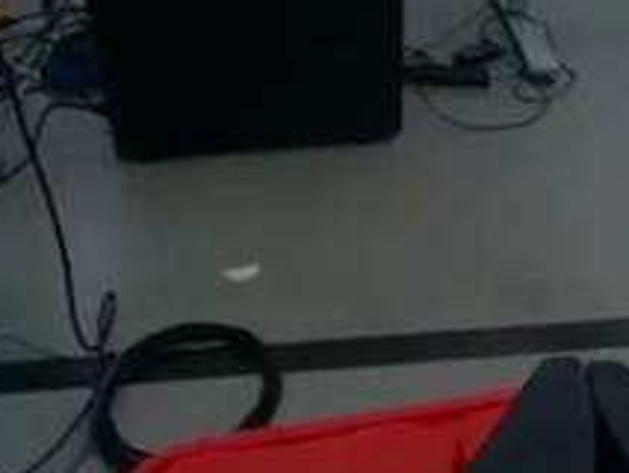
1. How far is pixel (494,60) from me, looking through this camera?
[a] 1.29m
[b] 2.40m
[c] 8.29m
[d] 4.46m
b
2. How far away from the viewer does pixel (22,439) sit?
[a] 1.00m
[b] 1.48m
b
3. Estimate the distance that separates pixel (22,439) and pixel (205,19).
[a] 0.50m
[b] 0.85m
b
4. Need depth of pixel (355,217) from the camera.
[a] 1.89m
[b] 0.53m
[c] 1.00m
a
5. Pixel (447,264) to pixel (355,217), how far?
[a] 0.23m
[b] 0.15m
a
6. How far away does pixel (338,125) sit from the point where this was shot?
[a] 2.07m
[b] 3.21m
a
